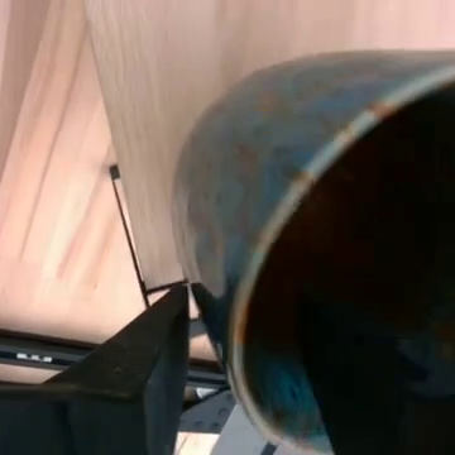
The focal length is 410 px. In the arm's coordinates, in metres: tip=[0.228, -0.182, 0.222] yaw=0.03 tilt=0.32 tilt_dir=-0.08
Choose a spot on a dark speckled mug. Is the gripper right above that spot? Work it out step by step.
Dark speckled mug: at (396, 177)
Going straight down, the gripper lands at: (170, 199)
Offset right in the picture ≈ 0.063 m
Offset up in the picture ≈ 0.022 m
Picture right, in the arm's axes = (cos(yaw), sin(yaw)) = (cos(0.03), sin(0.03)) = (1.000, 0.030)
Picture up, in the arm's axes = (-sin(yaw), cos(yaw)) = (-0.030, 1.000)
Move = offset right × picture right + offset up × picture up = 0.063 × (1.000, 0.030) + 0.022 × (-0.030, 1.000) = (0.062, 0.024) m
Target = tip + move = (0.228, -0.182) + (0.062, 0.024) = (0.290, -0.158) m
Distance to move = √(0.062² + 0.024²) = 0.066 m
Lined up (within 0.02 m)? 0.066 ≥ 0.02, so no
